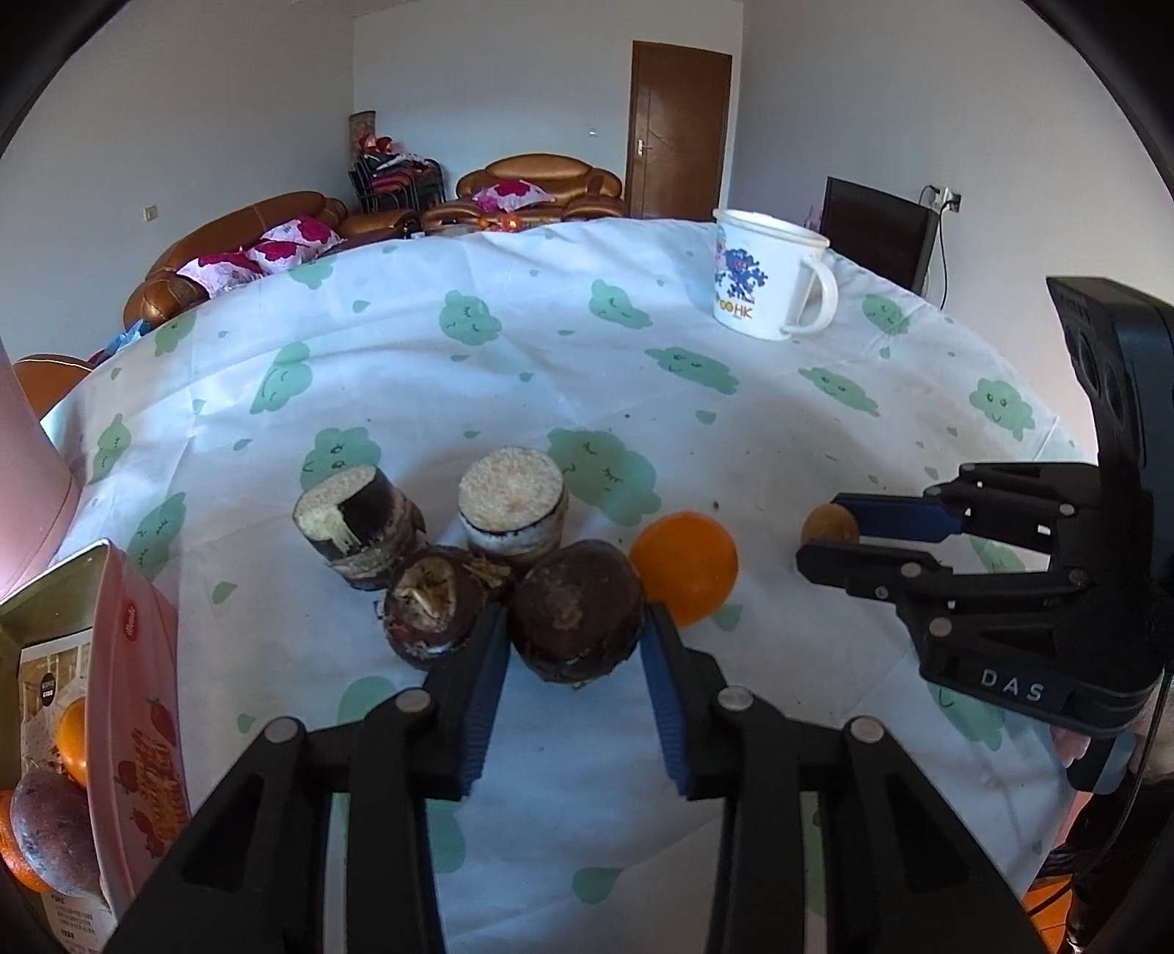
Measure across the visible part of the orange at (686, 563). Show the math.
Physical size ≈ 3.5 cm
Opposite edges: (663, 516), (712, 613)
Size in pixels = √((712 - 663)² + (613 - 516)²) = 109 px
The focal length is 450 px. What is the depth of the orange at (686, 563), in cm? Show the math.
Distance from the camera = focal length · physical size / size in pixels = 450 · 3.5 / 109 = 14.4 cm
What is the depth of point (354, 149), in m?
2.759
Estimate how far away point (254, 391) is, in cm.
25.2
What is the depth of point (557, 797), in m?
0.107
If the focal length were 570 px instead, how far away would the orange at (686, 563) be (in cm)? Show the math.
Distance from the camera = focal length · physical size / size in pixels = 570 · 3.5 / 109 = 18.3 cm
